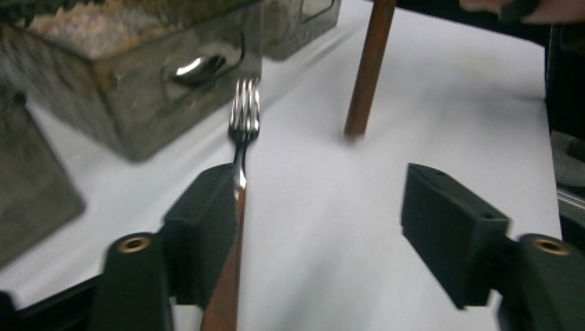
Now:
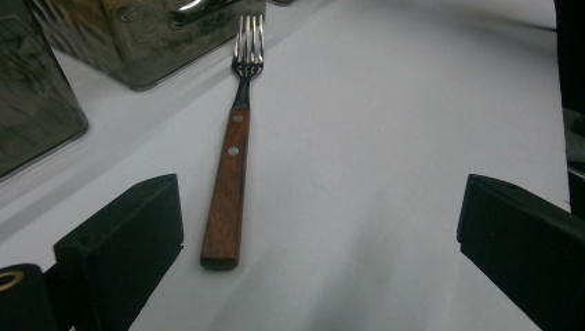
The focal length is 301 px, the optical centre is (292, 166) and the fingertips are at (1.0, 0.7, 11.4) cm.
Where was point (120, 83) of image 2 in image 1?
[118, 154]
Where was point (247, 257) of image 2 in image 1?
out of view
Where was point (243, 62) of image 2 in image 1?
[239, 128]
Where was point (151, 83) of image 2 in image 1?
[149, 154]
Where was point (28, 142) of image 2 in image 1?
[25, 230]
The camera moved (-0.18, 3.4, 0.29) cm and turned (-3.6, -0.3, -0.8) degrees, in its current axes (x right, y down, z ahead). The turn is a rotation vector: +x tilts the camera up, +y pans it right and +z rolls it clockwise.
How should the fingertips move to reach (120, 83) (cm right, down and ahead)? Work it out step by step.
Match in image 1: (118, 154)
Lens distortion: small
With the camera's turn undone = (118, 154) rotated by (3.6, 0.3, 0.8) degrees = (120, 133)
Shift in y = 133 - 83 = 50 px
Pixels from centre = 133 - 166 = -33 px
Depth = (focal length * move down - pixels from centre * move ahead) / shift = (301 * 3.4 - (-33) * 0.29) / 50 = (1023.4 - (-9.57)) / 50 = 1032.97 / 50 = 20.7 cm
Right of the camera = (x - centre x) * depth / focal length = (120 - 292) * 20.7 / 301 = -11.8 cm
Down from the camera = (y - centre y) * depth / focal length = (83 - 166) * 20.7 / 301 = -5.7 cm
Offset = (right, down, depth) - fingertips = (-11.8, -5.7, 20.7) - (1.0, 0.7, 11.4) = (-12.8, -6.4, 9.3) cm
Is that point where the fingertips would close? no
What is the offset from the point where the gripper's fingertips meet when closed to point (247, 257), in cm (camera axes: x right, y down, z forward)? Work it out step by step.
Match in image 1: out of view, so can't triangulate
Depth: about 13.5 cm
Right of the camera = (x - centre x) * depth / focal length = (247 - 292) * 13.5 / 301 = -2.0 cm
Down from the camera = (y - centre y) * depth / focal length = (257 - 166) * 13.5 / 301 = 4.1 cm
Offset = (right, down, depth) - fingertips = (-2.0, 4.1, 13.5) - (1.0, 0.7, 11.4) = (-3.0, 3.4, 2.1) cm
Is that point where the fingertips would close? no
